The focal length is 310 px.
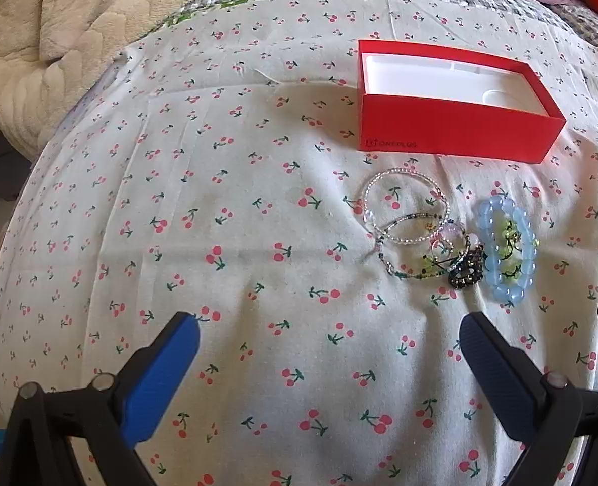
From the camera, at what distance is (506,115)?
0.596 feet

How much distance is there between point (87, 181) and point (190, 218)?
0.169 metres

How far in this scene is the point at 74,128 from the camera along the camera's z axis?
1.137ft

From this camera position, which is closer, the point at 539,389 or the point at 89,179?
the point at 539,389

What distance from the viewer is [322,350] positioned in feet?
0.558

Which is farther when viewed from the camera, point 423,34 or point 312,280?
point 423,34

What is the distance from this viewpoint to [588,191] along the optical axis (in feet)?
0.604

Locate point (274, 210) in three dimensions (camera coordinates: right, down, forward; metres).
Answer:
(-0.017, -0.023, 0.218)

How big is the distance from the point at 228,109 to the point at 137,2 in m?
0.390

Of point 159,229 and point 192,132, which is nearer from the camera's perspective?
point 159,229

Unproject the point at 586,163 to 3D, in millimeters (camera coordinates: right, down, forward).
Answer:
(283, -76, 199)

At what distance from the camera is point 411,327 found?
17.3 centimetres

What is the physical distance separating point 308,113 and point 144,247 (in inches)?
6.99

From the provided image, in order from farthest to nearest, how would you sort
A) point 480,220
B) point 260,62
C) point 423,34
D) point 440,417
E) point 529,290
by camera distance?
point 423,34, point 260,62, point 480,220, point 529,290, point 440,417

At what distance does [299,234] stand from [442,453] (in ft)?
0.546

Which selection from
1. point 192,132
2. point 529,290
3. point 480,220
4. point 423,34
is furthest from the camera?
point 423,34

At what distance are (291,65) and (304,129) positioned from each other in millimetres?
107

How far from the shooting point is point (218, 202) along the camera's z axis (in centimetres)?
22.9

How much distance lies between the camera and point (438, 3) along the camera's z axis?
309 mm

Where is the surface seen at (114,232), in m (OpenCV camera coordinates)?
(-0.163, -0.007, 0.238)

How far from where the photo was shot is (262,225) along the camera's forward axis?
21.4 centimetres

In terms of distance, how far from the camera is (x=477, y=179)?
0.696ft

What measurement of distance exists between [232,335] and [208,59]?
1.044 feet
